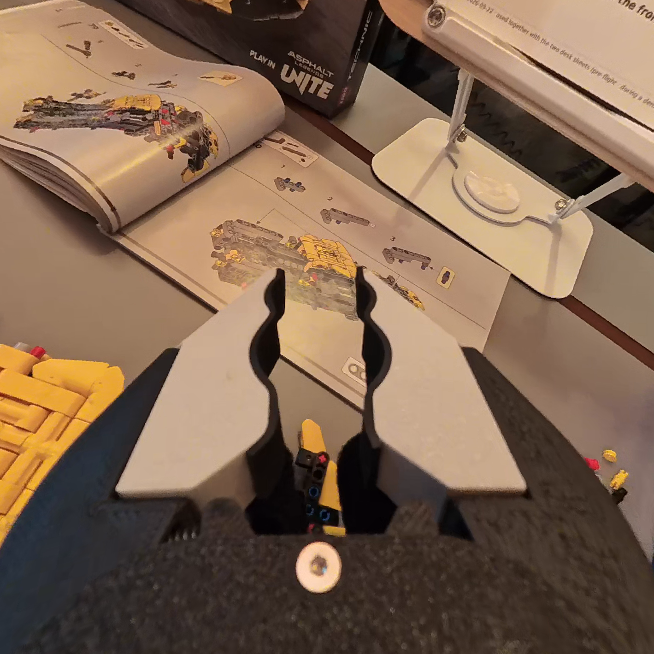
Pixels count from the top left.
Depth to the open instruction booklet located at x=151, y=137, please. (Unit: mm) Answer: The camera is 249 mm from the open instruction booklet located at x=151, y=137.
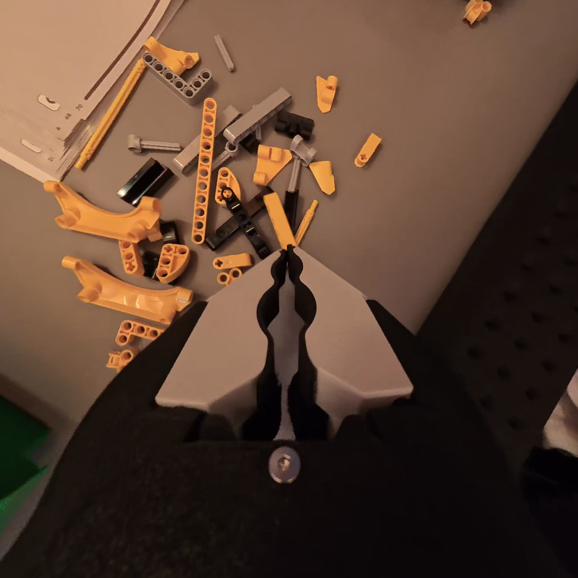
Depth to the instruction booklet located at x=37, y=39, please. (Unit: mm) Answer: The camera is 162 mm from the instruction booklet located at x=37, y=39.
